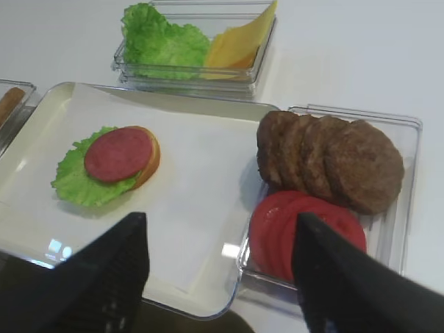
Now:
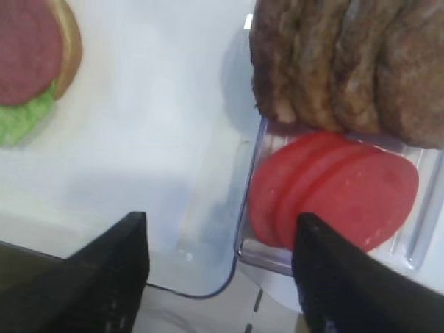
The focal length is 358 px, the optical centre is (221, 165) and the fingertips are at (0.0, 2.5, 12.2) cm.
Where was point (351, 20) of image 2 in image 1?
[308, 133]
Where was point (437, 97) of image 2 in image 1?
[363, 179]
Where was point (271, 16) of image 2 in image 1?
[268, 124]
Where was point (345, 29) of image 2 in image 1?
[305, 136]
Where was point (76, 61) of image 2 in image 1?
[155, 167]
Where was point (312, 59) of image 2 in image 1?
[288, 146]
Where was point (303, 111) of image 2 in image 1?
[285, 175]
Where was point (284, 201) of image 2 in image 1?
[273, 228]
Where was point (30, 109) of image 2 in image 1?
[118, 187]
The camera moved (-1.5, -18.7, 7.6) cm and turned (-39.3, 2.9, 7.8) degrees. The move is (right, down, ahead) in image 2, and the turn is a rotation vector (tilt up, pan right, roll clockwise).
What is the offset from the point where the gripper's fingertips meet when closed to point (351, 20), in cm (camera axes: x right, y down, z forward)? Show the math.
In image 1: (308, 133)
Lens distortion: small
Corrected for the turn = (308, 133) rotated by (39.3, -2.9, -7.8) degrees = (291, -200)
Shift in y = -200 - 20 = -220 px
Pixels from centre = -200 - 165 = -365 px
Depth = (focal length * move down - pixels from centre * move ahead) / shift = (358 * (-18.7) - (-365) * 7.6) / (-220) = (-6694.6 - (-2774)) / (-220) = -3920.6 / (-220) = 17.8 cm
Right of the camera = (x - centre x) * depth / focal length = (351 - 221) * 17.8 / 358 = 6.5 cm
Down from the camera = (y - centre y) * depth / focal length = (20 - 165) * 17.8 / 358 = -7.2 cm
Offset = (right, down, depth) - fingertips = (6.5, -7.2, 17.8) - (0.0, 2.5, 12.2) = (6.5, -9.7, 5.6) cm
Between the fingers? no
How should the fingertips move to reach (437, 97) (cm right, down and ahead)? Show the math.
In image 1: (363, 179)
Lens distortion: small
Corrected for the turn = (363, 179) rotated by (39.3, -2.9, -7.8) degrees = (358, -128)
Shift in y = -128 - 97 = -225 px
Pixels from centre = -128 - 165 = -293 px
Depth = (focal length * move down - pixels from centre * move ahead) / shift = (358 * (-18.7) - (-293) * 7.6) / (-225) = (-6694.6 - (-2226.8)) / (-225) = -4467.8 / (-225) = 19.9 cm
Right of the camera ~ 11.9 cm
Down from the camera ~ -3.7 cm
Offset = (right, down, depth) - fingertips = (11.9, -3.7, 19.9) - (0.0, 2.5, 12.2) = (11.9, -6.2, 7.7) cm
Between the fingers? no
